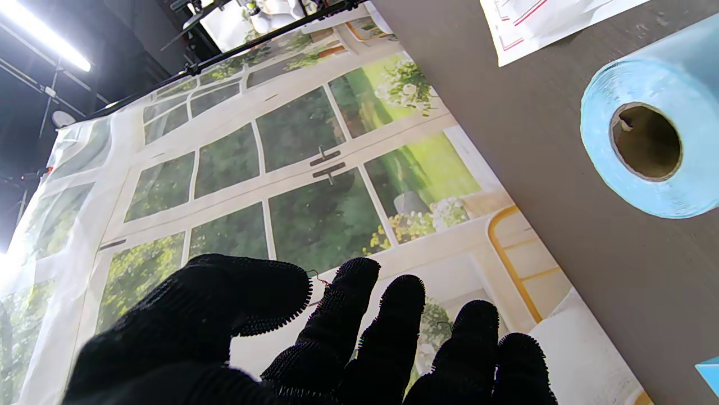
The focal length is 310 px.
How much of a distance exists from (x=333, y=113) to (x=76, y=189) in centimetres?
72.8

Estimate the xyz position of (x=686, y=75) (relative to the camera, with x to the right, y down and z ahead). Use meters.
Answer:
(0.136, -0.057, 0.121)

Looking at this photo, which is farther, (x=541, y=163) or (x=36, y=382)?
(x=36, y=382)

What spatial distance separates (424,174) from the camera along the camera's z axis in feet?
1.89

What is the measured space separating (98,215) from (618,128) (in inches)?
37.85

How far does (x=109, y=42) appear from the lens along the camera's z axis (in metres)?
3.14

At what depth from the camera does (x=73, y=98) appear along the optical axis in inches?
116.73

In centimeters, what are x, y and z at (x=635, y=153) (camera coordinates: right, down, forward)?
(15.9, -3.4, 17.0)

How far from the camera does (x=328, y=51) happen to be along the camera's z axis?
0.88 meters

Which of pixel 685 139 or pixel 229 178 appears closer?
pixel 685 139

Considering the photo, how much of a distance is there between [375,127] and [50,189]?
36.48 inches

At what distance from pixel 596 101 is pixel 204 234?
640 millimetres

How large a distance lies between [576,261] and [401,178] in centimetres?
30.2

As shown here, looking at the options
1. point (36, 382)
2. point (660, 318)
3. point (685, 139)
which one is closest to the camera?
point (685, 139)

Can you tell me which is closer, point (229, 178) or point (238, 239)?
point (238, 239)

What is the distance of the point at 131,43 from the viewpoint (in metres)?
3.25

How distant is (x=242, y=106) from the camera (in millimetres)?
842

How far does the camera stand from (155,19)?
331.6 centimetres

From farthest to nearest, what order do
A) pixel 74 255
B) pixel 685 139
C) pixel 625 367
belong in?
pixel 74 255
pixel 625 367
pixel 685 139

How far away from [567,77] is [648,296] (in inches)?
8.77

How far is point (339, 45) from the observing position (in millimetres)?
878

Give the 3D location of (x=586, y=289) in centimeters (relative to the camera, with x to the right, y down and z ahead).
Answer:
(30.8, 9.8, 40.0)

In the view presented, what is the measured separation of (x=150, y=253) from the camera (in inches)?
25.11
